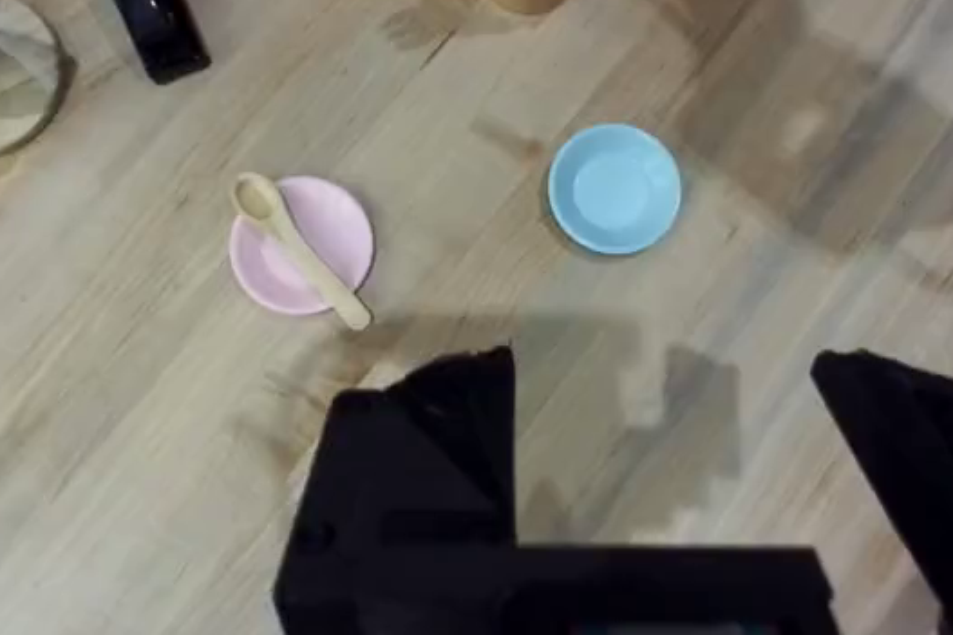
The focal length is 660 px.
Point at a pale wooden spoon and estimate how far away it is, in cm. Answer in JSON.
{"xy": [304, 255], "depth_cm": 37.0}
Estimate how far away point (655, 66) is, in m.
0.411
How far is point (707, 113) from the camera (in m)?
0.410
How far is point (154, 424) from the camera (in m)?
0.367
